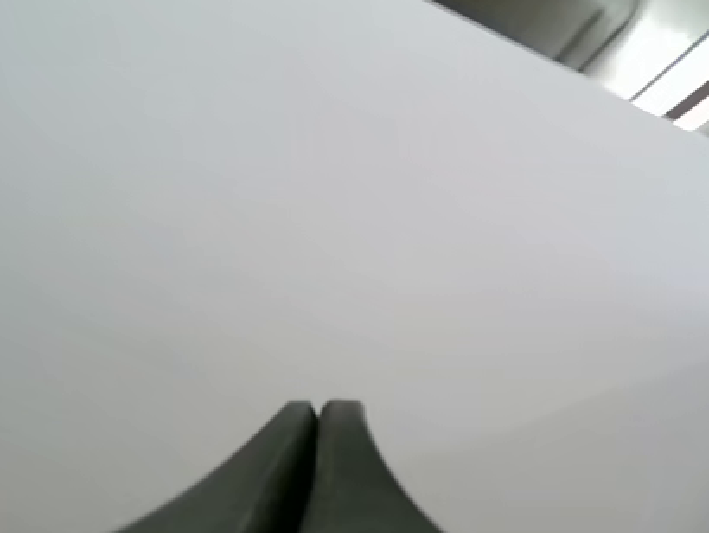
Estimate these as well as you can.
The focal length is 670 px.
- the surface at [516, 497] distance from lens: 20.3 inches.
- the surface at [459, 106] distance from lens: 23.1 inches.
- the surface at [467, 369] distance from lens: 21.0 inches.
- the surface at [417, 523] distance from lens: 2.8 inches.
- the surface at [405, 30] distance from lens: 23.6 inches.
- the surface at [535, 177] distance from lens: 23.0 inches.
